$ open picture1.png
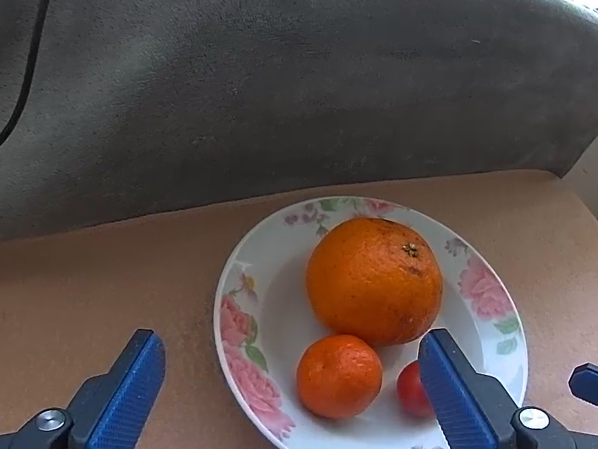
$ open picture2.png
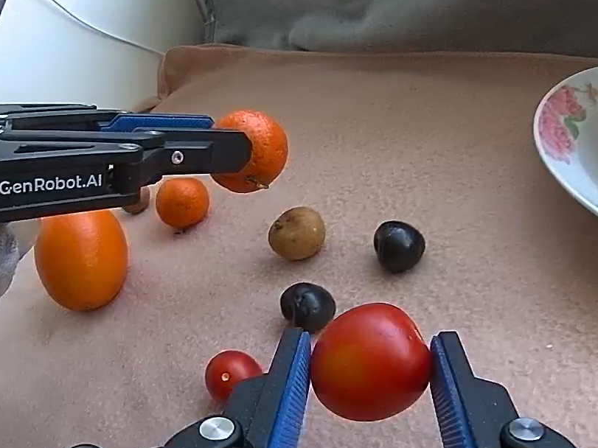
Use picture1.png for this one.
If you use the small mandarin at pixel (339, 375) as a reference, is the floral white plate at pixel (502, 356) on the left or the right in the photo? right
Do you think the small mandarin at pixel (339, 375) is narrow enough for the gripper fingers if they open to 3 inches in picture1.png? yes
